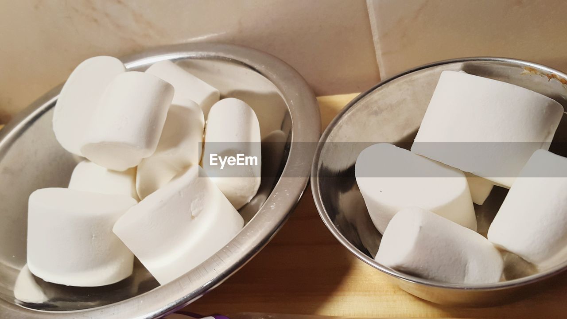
the white marshmallow seen at (485, 125) camera distance: 0.22 metres
viewer distance to pixel (440, 3): 0.25 metres
camera-to-marshmallow in bowl seen at (179, 225) distance: 0.24 metres
3D distance between the marshmallow in bowl seen at (179, 225) and the white marshmallow seen at (485, 125): 0.11 metres
sensor-to-pixel (518, 209) distance: 0.21 metres
distance from camera to pixel (522, 185): 0.21 metres
3D dist pixel (518, 209) to pixel (310, 214): 0.08 metres
